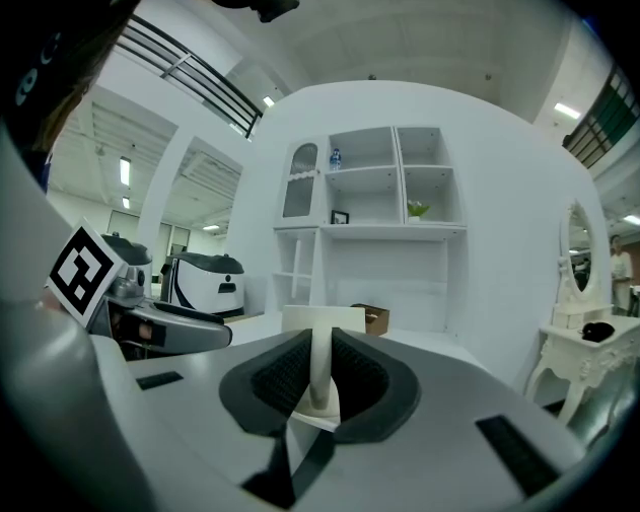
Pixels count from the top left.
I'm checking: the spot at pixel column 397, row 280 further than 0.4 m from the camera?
yes
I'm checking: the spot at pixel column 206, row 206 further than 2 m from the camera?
yes
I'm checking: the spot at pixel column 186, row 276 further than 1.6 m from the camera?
no
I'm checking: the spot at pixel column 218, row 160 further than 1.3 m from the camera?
yes
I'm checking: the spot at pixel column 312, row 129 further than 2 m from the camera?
no
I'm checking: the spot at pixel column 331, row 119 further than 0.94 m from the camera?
yes
